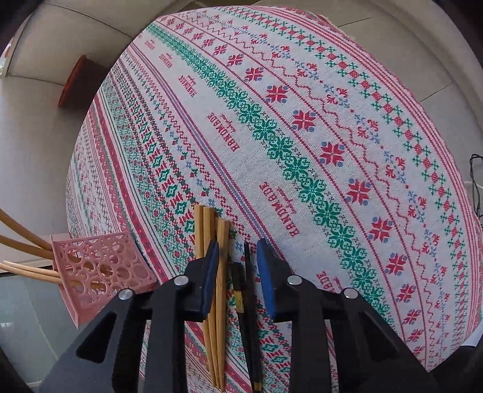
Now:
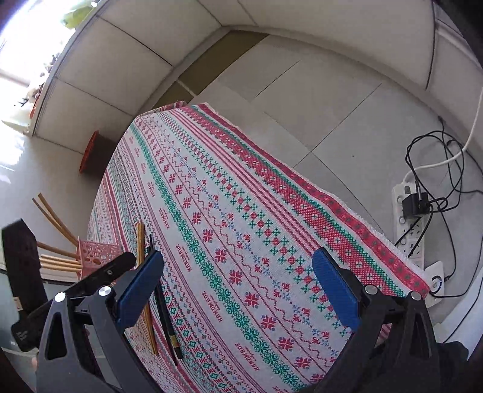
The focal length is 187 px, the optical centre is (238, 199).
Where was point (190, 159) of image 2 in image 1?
[359, 98]
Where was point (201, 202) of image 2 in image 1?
[396, 201]
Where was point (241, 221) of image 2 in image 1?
[446, 248]
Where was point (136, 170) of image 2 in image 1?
[165, 89]
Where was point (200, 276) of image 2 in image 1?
hidden
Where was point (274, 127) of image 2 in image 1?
hidden
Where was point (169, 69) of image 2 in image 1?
out of view
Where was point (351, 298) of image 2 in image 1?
on the gripper
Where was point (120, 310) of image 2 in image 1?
on the gripper
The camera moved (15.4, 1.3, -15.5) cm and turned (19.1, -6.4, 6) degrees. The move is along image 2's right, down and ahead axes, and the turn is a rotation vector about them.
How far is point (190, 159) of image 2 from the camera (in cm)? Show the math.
Match in image 1: (359, 98)
Lens distortion: too large to triangulate
Estimated depth ~ 25.6 cm
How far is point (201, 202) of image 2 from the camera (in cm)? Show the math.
Match in image 1: (396, 201)
Lens distortion: too large to triangulate
Estimated depth ~ 22.6 cm
